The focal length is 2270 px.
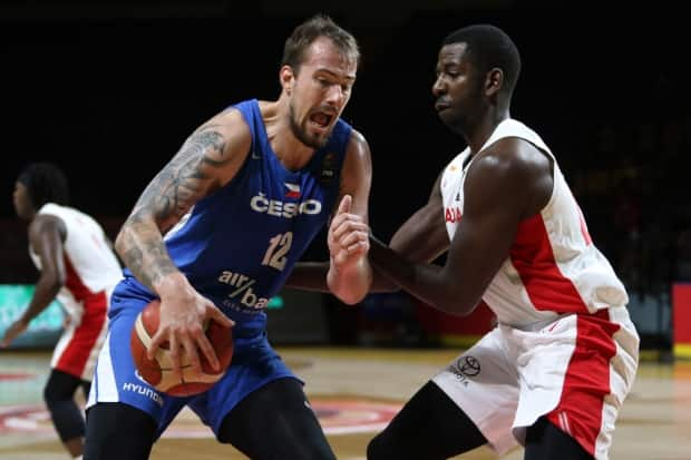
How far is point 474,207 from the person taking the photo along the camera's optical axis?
6.93 meters

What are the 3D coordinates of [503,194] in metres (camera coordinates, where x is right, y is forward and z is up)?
(0.47, 6.84, 0.11)

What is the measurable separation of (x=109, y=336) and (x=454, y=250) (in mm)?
1146

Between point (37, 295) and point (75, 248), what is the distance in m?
0.59

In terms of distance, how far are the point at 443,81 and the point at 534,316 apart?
844 millimetres

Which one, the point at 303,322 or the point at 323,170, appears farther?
the point at 303,322

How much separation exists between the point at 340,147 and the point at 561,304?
0.94 m

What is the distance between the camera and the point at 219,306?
7316mm

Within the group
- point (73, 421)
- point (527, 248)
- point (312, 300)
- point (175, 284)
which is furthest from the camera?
point (312, 300)

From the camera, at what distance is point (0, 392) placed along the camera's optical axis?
21.0 m

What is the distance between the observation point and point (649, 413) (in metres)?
17.4

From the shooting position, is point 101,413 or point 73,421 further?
point 73,421

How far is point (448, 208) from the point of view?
7637 mm

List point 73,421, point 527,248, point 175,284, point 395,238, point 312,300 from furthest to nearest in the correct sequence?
point 312,300
point 73,421
point 395,238
point 527,248
point 175,284

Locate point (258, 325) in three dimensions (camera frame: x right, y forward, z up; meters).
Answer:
(-0.29, 7.61, -0.32)

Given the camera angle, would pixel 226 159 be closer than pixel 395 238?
Yes

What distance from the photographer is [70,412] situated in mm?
12586

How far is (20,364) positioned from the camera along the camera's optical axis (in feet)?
92.3

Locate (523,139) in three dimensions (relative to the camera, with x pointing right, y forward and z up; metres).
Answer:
(0.55, 7.05, 0.28)

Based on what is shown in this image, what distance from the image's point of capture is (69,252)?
13.3m

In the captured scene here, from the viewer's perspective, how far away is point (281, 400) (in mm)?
7305

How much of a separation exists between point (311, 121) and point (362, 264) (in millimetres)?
486

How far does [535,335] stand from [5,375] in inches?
711
